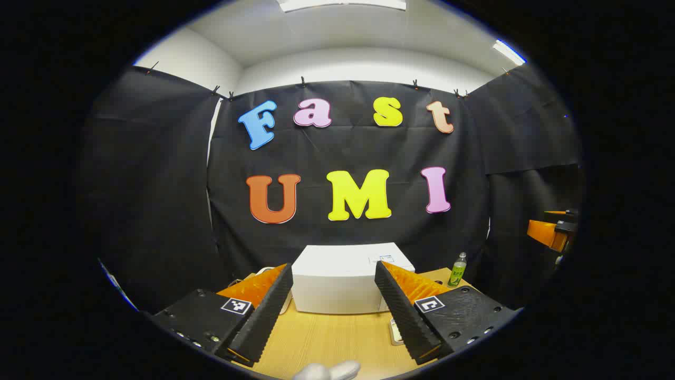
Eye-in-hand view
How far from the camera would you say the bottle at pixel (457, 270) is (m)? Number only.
0.478
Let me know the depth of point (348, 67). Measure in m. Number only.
0.884
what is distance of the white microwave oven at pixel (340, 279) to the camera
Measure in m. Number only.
0.420
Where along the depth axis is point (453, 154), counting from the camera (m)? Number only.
0.805
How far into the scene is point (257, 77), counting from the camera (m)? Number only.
0.878
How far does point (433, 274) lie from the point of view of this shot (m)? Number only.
0.651
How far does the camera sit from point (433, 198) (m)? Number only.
0.818
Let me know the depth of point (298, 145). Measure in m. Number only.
0.856
